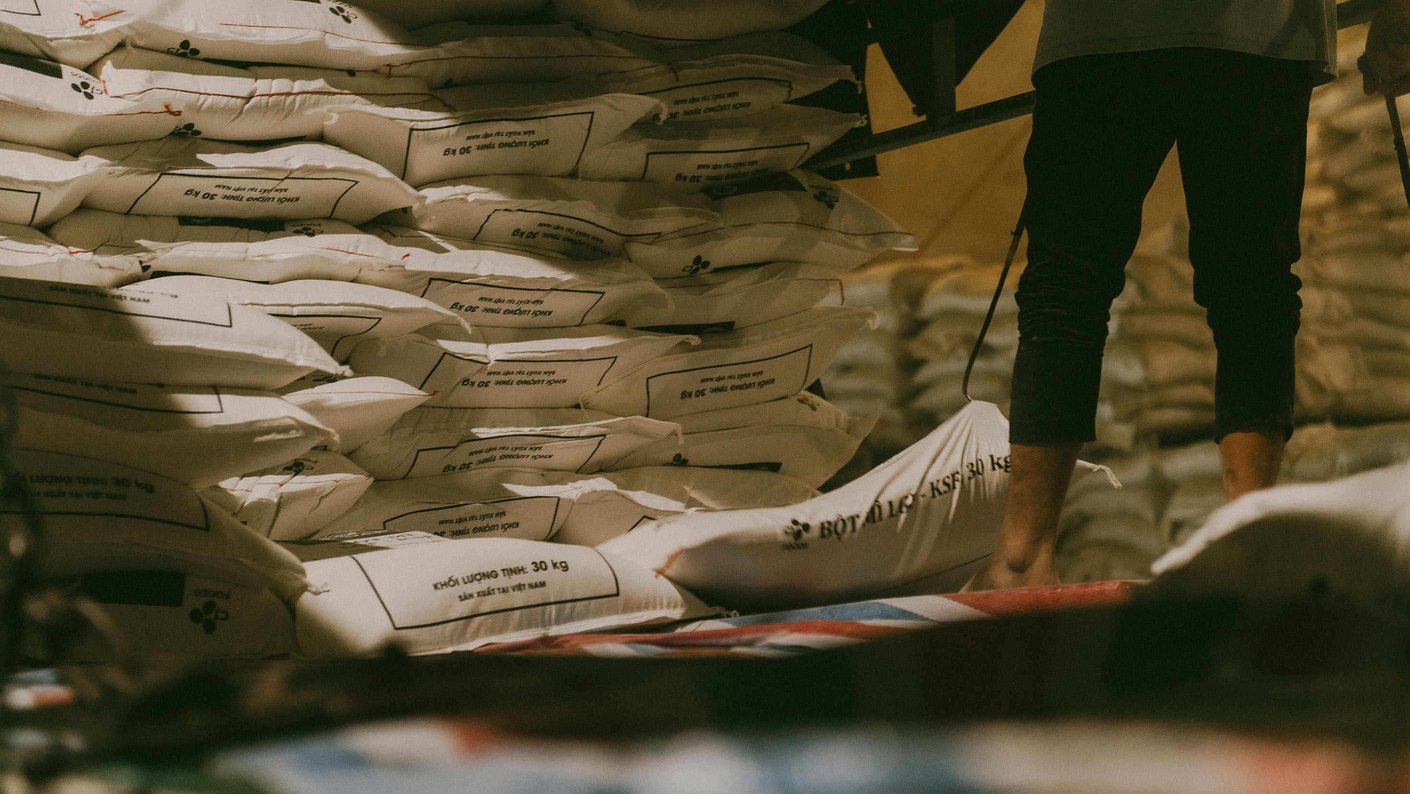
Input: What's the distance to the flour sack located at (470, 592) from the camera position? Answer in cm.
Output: 160.9
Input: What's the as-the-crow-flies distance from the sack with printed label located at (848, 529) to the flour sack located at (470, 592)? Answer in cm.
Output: 64.7
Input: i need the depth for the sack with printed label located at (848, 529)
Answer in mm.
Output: 1826
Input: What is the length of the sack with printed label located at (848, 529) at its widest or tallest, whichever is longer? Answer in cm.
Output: 86.7
